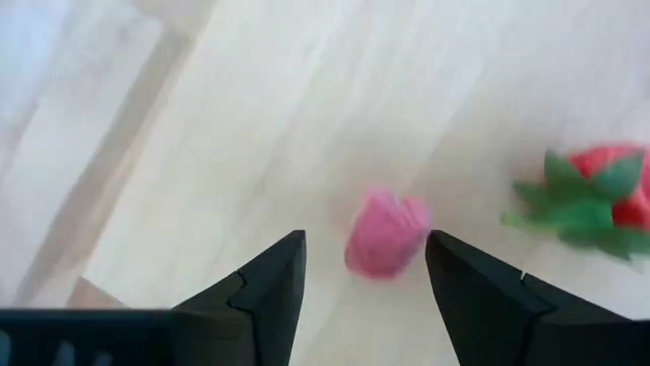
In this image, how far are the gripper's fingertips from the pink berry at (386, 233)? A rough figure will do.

1cm

